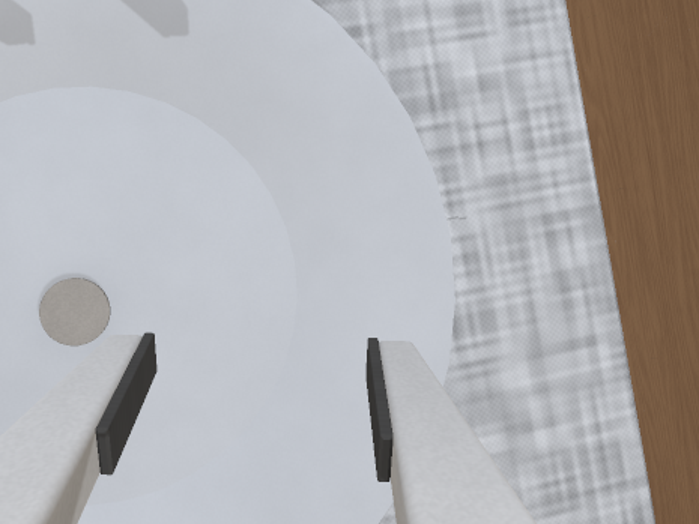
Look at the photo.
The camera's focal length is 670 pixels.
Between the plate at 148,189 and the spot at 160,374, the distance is 6.1 cm.
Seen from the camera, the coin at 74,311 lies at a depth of 21.4 cm.
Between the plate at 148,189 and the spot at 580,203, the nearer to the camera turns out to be the plate at 148,189.
